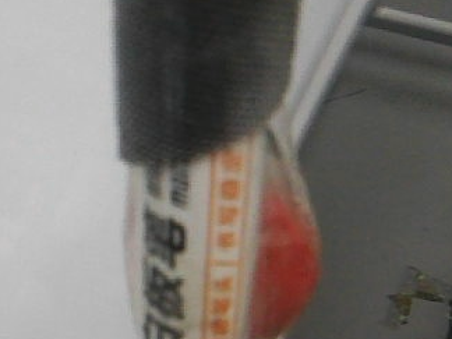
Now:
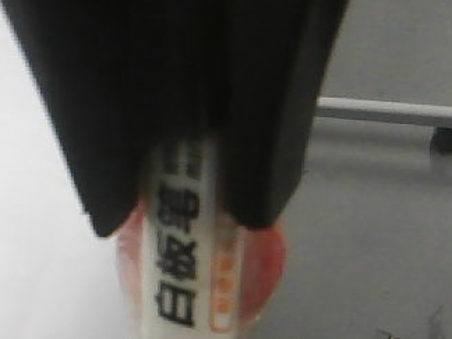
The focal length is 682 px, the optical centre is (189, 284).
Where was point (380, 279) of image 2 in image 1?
[421, 213]
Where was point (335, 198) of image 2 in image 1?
[389, 122]
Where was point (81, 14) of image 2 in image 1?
moved
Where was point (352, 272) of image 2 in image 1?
[394, 202]
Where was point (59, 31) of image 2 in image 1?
moved
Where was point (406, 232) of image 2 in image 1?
out of view
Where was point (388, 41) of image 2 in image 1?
out of view
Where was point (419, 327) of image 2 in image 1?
out of view
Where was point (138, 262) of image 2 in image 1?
moved
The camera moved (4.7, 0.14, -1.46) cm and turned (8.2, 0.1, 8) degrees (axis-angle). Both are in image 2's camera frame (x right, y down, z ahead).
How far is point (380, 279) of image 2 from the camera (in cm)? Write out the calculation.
Match in image 1: (421, 213)
Lens distortion: small
Without the rotation = (421, 213) rotated by (-8.2, -0.1, -8) degrees = (413, 279)
Parallax in x = 413 − 380 = 33 px
Pixels from centre = 413 − 189 = 224 px
Depth = (focal length × move right − pixels from centre × move ahead) / parallax = (682 × 4.7 − 224 × (-1.46)) / 33 = (3205.4 − (-327.04)) / 33 = 3532.44 / 33 = 107.0 cm
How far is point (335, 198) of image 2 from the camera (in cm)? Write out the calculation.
Match in image 1: (389, 122)
Lens distortion: small
Without the rotation = (389, 122) rotated by (-8.2, -0.1, -8) degrees = (365, 197)
Parallax in x = 365 − 335 = 30 px
Pixels from centre = 365 − 189 = 176 px
Depth = (focal length × move right − pixels from centre × move ahead) / parallax = (682 × 4.7 − 176 × (-1.46)) / 30 = (3205.4 − (-256.96)) / 30 = 3462.36 / 30 = 115.4 cm
